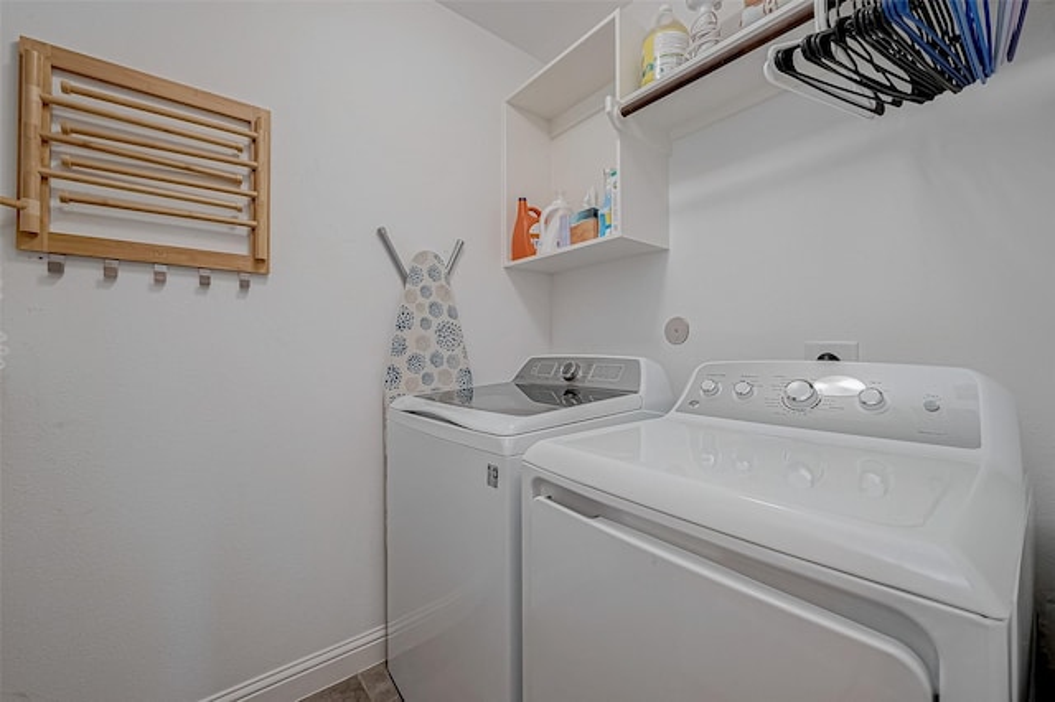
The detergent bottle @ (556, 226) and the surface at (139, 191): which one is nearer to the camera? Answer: the surface at (139, 191)
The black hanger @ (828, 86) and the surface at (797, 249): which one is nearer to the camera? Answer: the black hanger @ (828, 86)
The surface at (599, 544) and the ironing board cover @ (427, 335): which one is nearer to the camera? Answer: the surface at (599, 544)
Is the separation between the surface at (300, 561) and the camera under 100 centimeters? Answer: nope
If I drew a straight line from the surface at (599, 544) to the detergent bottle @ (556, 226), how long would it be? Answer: around 1196 millimeters
